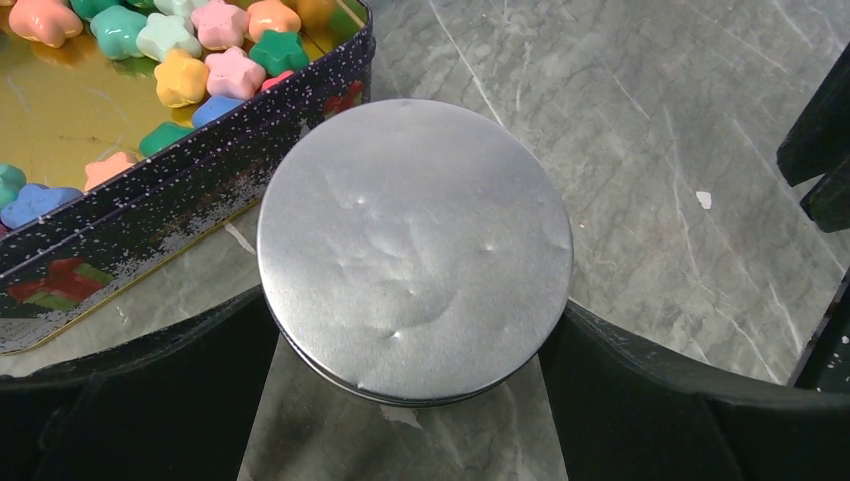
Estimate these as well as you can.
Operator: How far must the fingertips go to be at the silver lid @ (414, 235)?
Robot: Approximately 5 centimeters.
